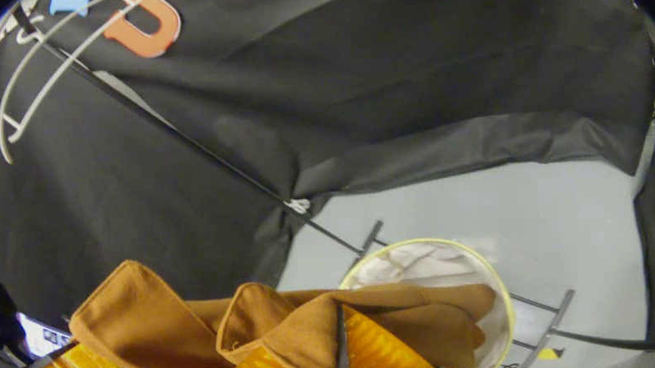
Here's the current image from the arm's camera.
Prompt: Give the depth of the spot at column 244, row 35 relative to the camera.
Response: 0.577 m

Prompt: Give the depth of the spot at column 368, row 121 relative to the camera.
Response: 0.874 m

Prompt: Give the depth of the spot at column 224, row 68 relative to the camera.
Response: 0.679 m

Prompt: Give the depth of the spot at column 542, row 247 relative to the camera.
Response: 0.691 m

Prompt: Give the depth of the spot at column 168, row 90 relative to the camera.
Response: 0.744 m

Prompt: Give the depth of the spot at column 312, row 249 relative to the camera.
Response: 1.259 m

